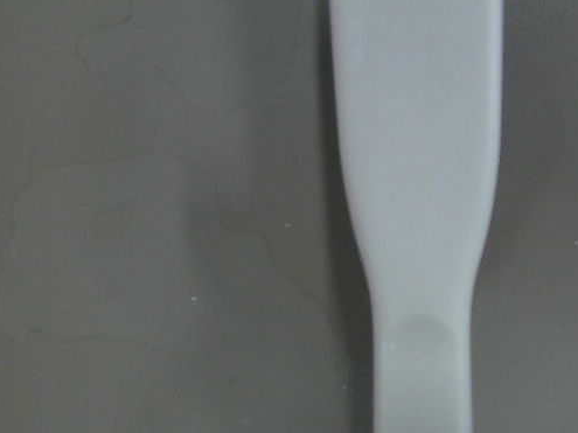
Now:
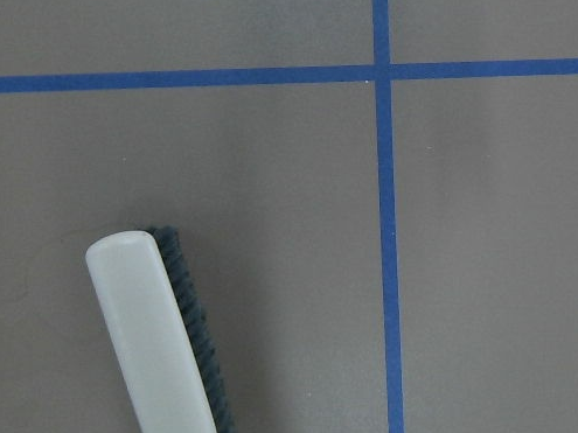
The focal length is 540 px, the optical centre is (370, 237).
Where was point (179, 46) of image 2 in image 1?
out of view
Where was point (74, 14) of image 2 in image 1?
out of view
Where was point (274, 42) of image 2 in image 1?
out of view
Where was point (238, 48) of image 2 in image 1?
out of view
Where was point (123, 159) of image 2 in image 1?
out of view
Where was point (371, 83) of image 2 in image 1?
out of view
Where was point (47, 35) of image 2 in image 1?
out of view
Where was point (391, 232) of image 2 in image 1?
out of view
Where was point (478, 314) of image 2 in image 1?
out of view
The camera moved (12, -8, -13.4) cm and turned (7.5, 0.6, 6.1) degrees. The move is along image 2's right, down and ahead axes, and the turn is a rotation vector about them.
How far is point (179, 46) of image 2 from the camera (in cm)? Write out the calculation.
In image 1: out of view, so can't triangulate
Depth ≈ 33.6 cm
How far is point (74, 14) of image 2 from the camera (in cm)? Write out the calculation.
In image 1: out of view, so can't triangulate
Depth ≈ 33.2 cm
